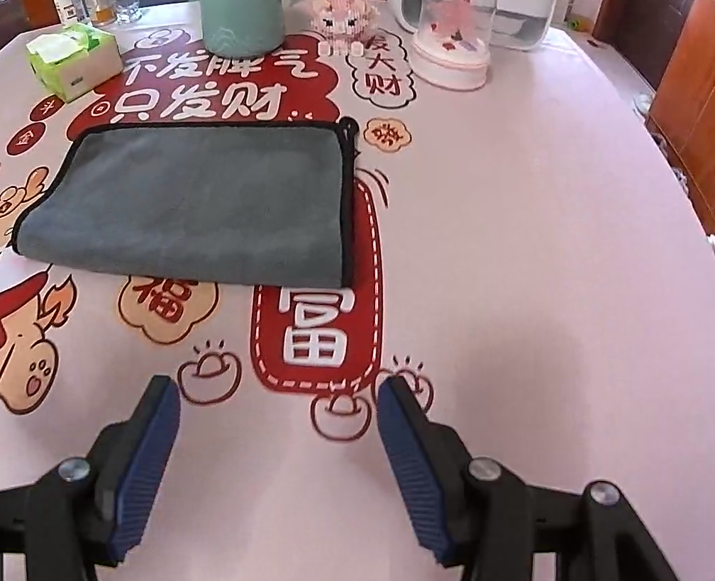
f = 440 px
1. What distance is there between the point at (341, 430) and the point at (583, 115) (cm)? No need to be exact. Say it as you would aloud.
fifty-one centimetres
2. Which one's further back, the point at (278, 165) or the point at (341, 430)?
the point at (278, 165)
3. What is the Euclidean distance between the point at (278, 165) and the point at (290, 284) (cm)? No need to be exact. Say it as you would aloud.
thirteen centimetres
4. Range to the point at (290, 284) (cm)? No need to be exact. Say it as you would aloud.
thirty-one centimetres
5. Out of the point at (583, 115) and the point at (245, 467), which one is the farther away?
the point at (583, 115)
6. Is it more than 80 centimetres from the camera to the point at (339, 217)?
no
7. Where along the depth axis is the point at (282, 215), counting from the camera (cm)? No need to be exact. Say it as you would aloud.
thirty-four centimetres
